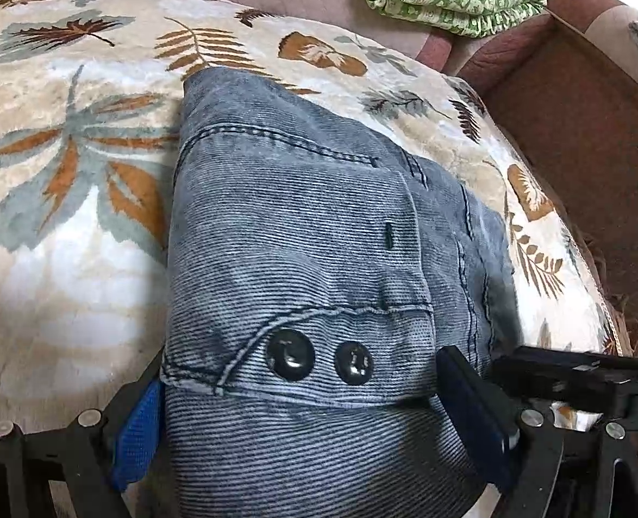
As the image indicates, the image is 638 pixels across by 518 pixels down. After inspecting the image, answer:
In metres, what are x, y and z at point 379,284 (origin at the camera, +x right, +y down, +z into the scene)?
(0.023, 0.010, 0.124)

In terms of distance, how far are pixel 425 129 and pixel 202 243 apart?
0.308 meters

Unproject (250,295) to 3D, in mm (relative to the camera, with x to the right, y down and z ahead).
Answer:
(-21, 11, 100)

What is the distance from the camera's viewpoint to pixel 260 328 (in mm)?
96

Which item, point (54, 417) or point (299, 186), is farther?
point (299, 186)

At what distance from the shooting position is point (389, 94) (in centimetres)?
36.9

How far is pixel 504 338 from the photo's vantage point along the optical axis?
0.172 metres

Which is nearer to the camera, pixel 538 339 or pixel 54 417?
pixel 54 417

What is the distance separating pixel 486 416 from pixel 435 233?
0.109 metres

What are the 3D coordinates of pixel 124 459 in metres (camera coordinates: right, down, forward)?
(-0.047, 0.049, 0.060)

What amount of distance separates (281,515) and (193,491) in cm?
2.7

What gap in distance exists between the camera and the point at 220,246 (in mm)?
107

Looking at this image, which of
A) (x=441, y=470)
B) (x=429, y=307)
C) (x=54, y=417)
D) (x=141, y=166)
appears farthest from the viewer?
(x=141, y=166)

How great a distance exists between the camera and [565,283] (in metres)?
0.321

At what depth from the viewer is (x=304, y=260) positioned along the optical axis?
11.4 centimetres

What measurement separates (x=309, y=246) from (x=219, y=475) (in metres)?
0.082

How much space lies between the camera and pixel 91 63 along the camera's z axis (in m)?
0.172

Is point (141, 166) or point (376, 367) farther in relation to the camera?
point (141, 166)

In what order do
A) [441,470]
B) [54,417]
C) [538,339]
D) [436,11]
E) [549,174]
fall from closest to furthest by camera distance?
[54,417] < [441,470] < [538,339] < [436,11] < [549,174]

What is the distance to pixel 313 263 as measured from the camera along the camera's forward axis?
0.377 feet

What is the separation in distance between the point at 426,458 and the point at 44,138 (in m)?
0.234

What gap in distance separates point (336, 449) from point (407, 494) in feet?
0.102

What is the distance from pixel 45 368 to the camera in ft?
0.266
